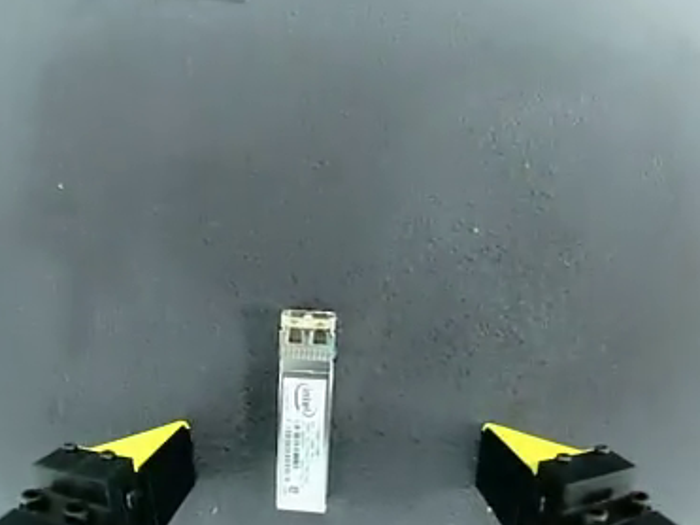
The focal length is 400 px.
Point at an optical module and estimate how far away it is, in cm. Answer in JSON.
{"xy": [302, 437], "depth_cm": 9.7}
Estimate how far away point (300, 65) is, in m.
0.114
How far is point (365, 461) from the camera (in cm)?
10.0
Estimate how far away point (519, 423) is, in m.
0.100
